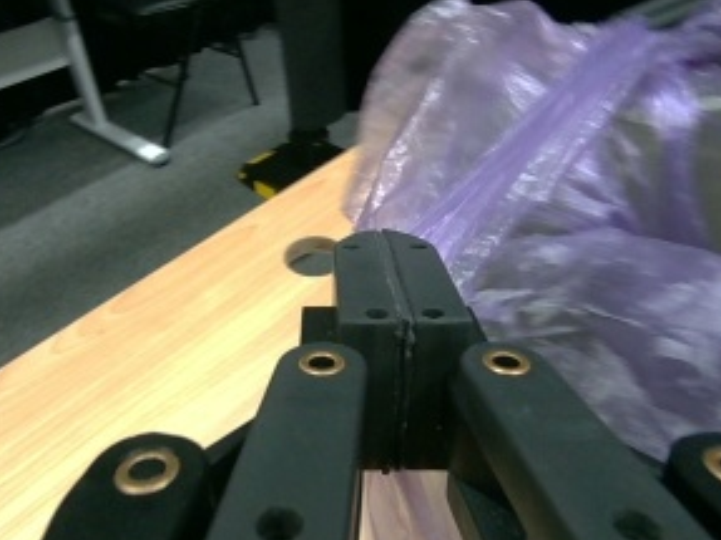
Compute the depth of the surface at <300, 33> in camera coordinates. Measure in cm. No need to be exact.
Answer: Close to 140 centimetres.
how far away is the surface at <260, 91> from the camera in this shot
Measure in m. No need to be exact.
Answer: 2.15 metres or so.
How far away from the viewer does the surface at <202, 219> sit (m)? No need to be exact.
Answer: Depth: 1.55 metres.
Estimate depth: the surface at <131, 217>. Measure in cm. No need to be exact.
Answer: 154 centimetres, roughly.
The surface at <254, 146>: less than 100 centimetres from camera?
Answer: No.
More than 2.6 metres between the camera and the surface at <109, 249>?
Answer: No.
